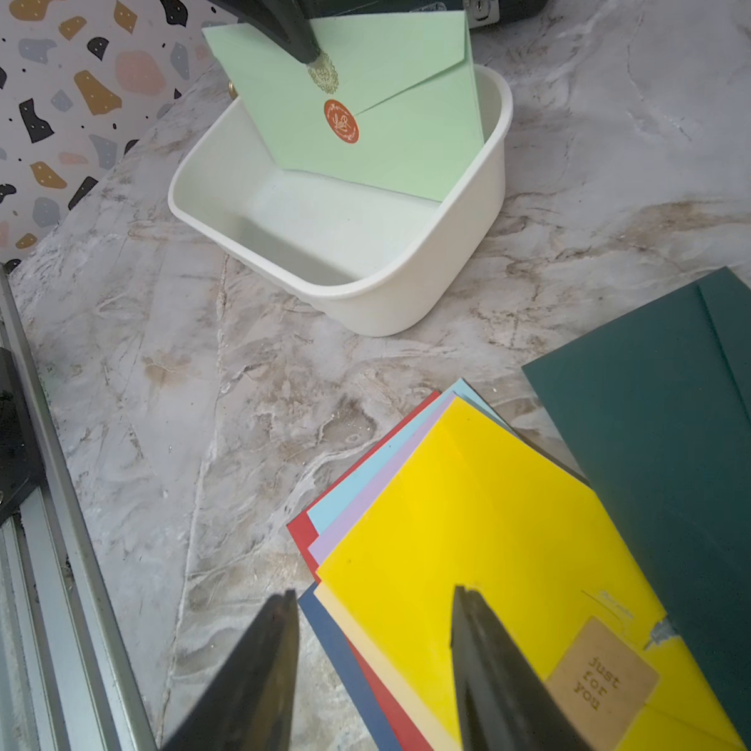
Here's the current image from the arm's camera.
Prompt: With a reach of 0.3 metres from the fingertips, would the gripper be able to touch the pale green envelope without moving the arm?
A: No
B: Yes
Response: B

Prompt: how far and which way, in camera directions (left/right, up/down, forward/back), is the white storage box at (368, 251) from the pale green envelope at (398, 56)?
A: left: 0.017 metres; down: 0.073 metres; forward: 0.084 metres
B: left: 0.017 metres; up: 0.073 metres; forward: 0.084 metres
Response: A

